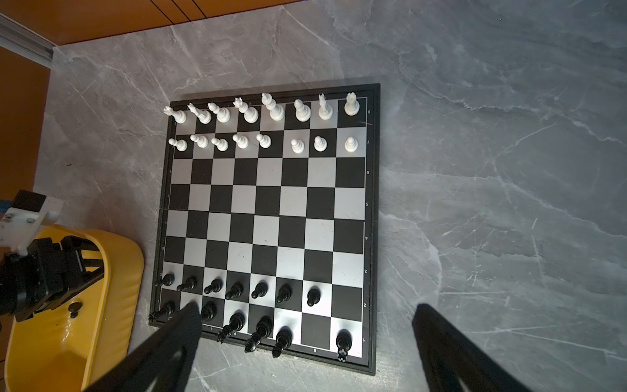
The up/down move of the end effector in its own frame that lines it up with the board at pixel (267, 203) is 5.9 cm down.
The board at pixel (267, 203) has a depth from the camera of 29.2 cm.
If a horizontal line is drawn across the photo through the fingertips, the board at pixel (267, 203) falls above it.
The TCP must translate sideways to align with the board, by 4.9 cm left.
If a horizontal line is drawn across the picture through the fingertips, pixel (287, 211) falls above it.
